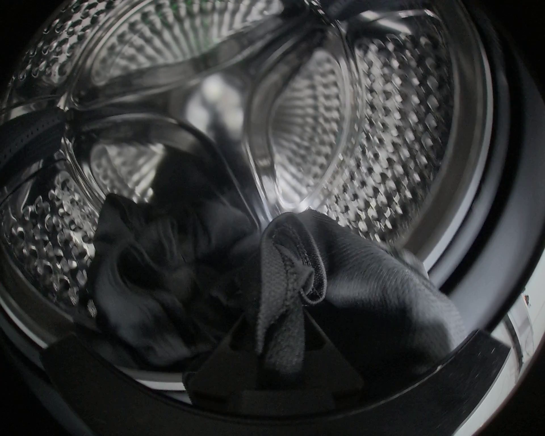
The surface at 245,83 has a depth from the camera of 135 millimetres.
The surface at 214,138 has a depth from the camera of 168 millimetres.
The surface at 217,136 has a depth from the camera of 167 millimetres.
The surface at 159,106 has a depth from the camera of 121 millimetres.
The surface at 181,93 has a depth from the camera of 122 millimetres.
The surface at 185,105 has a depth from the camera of 132 millimetres.
